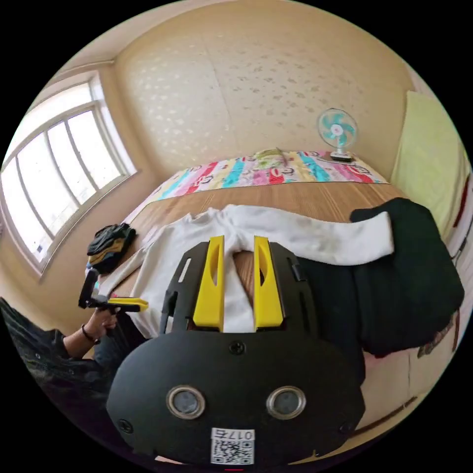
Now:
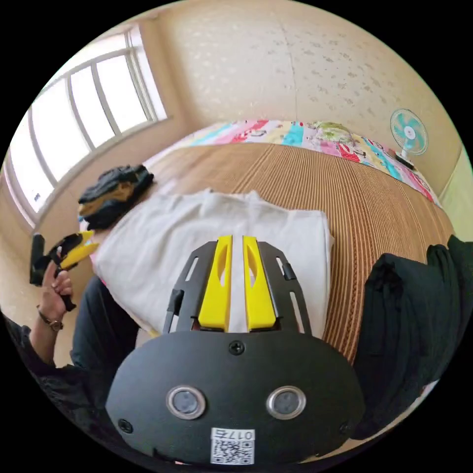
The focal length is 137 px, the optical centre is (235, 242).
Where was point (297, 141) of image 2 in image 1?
[234, 181]
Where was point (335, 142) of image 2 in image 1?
[268, 169]
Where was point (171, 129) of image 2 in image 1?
[142, 183]
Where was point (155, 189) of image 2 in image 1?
[139, 240]
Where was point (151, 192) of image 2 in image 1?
[136, 242]
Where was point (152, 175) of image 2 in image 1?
[134, 230]
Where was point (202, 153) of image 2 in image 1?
[167, 208]
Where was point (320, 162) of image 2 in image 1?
[245, 196]
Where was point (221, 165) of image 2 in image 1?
[178, 217]
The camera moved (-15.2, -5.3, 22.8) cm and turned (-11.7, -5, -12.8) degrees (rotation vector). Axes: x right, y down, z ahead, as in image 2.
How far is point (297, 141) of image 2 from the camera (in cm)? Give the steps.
Match in image 1: (234, 181)
Lens distortion: too large to triangulate
Depth by eye ~ 58.9 cm
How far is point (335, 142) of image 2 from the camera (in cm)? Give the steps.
Match in image 1: (268, 169)
Lens distortion: too large to triangulate
Depth by eye ~ 58.9 cm
